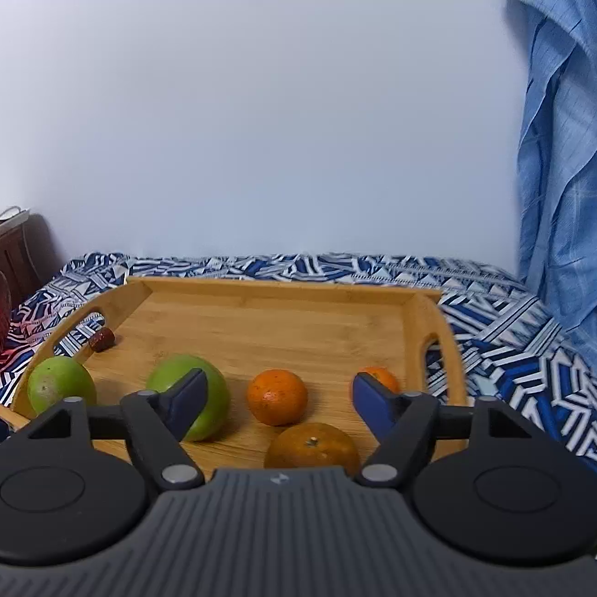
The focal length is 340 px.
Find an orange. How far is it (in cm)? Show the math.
Pixel: (276, 394)
Endpoints: (246, 397), (307, 397)
Apparent size = 307 - 246 = 61 px
Actual size ≈ 4.0 cm
Distance from the camera = focal length × actual size / apparent size = 340 × 4.0 / 61 = 22.3 cm
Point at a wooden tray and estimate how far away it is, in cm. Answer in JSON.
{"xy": [322, 332], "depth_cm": 31.3}
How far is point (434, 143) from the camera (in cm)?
44.4
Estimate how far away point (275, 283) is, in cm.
37.0
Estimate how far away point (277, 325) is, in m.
0.328
